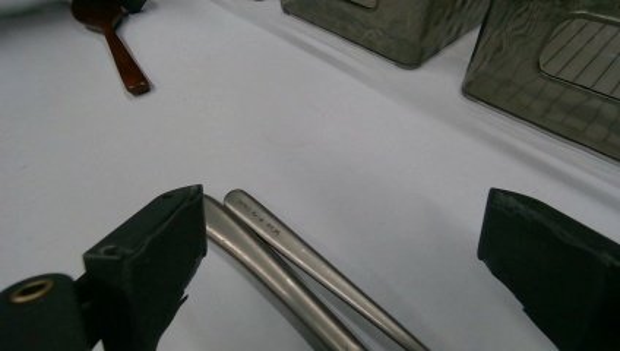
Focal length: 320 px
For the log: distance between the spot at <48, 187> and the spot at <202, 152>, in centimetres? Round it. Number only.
9
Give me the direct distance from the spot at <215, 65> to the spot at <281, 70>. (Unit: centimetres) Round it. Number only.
5
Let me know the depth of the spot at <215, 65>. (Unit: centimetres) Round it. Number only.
24
